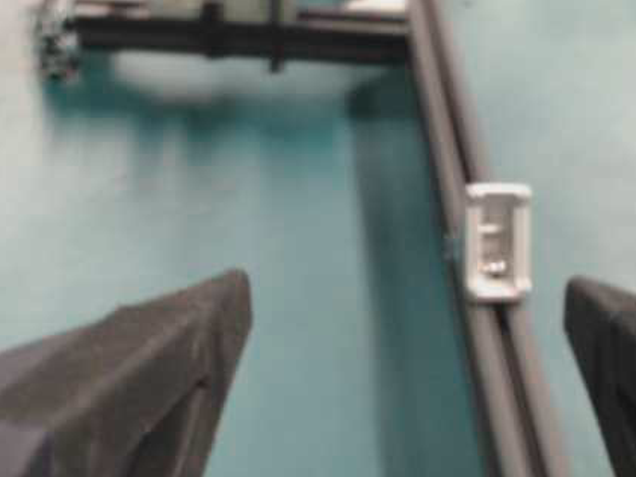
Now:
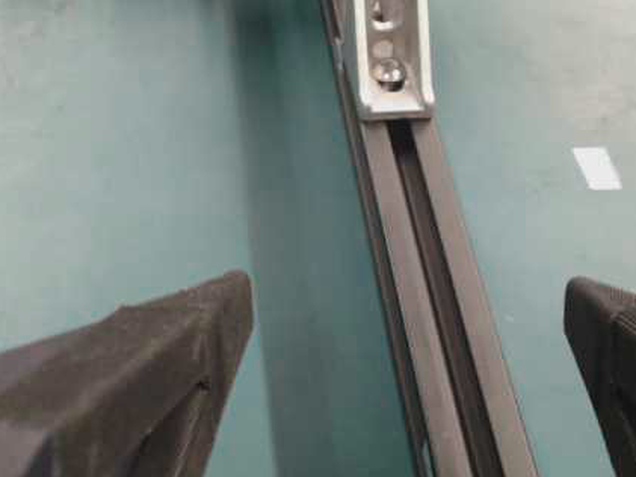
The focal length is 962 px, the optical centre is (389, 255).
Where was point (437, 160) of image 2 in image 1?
[526, 335]
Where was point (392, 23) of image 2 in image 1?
[493, 227]
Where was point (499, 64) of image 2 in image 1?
[571, 252]
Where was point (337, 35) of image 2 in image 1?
[448, 232]
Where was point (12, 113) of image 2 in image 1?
[192, 278]
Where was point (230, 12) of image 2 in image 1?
[357, 202]
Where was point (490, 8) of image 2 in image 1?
[564, 204]
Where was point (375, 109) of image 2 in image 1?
[478, 293]
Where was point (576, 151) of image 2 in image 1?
hidden
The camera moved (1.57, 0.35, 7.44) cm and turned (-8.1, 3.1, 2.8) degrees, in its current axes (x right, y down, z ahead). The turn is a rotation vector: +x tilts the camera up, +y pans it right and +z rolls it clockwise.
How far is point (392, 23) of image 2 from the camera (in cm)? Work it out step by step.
Match in image 1: (493, 227)
Lens distortion: small
Without the rotation = (493, 227) rotated by (8.1, -3.1, -2.8) degrees = (437, 86)
Disparity in y = 86 - 23 = 63 px
Pixels from centre = 86 - 255 = -169 px
Depth = (focal length * move down - pixels from centre * move ahead) / disparity = (962 * 0.35 - (-169) * 7.44) / 63 = (336.7 - (-1257.36)) / 63 = 1594.06 / 63 = 25.3 cm
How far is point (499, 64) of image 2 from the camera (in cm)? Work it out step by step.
Match in image 1: (571, 252)
Lens distortion: small
Without the rotation = (571, 252) rotated by (8.1, -3.1, -2.8) degrees = (516, 108)
Disparity in y = 108 - 64 = 44 px
Pixels from centre = 108 - 255 = -147 px
Depth = (focal length * move down - pixels from centre * move ahead) / disparity = (962 * 0.35 - (-147) * 7.44) / 44 = (336.7 - (-1093.68)) / 44 = 1430.38 / 44 = 32.5 cm
